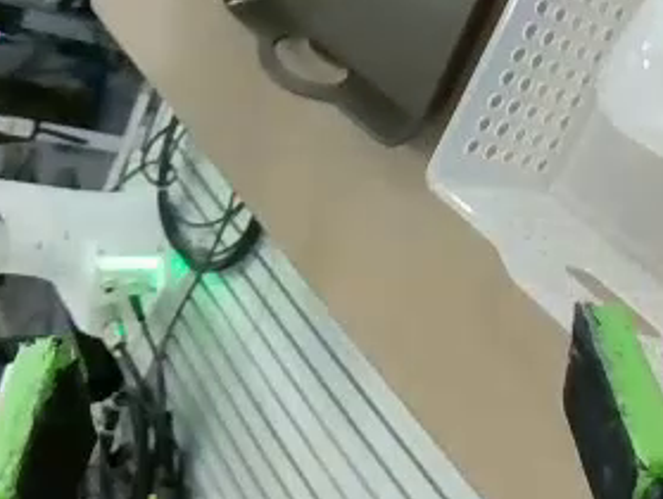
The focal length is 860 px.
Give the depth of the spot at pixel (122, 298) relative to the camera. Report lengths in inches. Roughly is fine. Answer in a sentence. The estimated depth of the spot at pixel (122, 298) from the camera is 40 inches.
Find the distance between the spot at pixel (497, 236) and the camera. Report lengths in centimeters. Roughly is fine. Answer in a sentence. The range from the camera to the spot at pixel (497, 236) is 37 centimeters.
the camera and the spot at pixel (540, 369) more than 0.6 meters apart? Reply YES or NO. NO
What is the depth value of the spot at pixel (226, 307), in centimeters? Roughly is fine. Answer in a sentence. Relative to the camera, the spot at pixel (226, 307) sits at a depth of 95 centimeters.
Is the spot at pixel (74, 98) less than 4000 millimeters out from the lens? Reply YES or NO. YES
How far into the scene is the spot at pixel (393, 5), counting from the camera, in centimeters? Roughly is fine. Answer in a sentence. From the viewpoint of this photo, the spot at pixel (393, 5) is 54 centimeters away.
